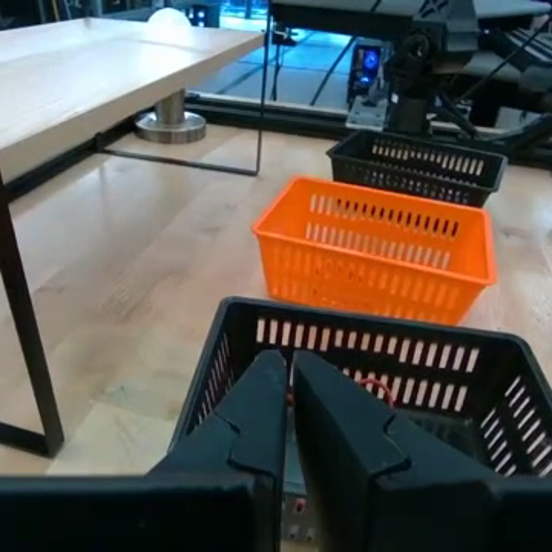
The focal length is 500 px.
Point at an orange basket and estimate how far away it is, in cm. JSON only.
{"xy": [411, 270], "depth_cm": 30.1}
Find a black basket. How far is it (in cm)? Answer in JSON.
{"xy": [361, 167], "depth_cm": 47.7}
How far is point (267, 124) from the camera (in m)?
0.72
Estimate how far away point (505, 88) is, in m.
0.85
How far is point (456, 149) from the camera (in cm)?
51.7
